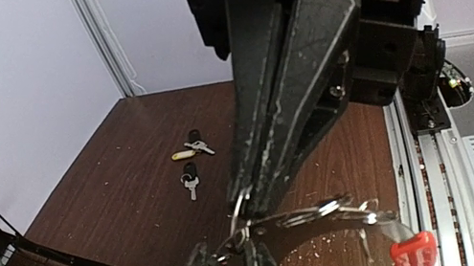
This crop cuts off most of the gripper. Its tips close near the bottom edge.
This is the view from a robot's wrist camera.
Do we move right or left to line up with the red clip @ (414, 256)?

right

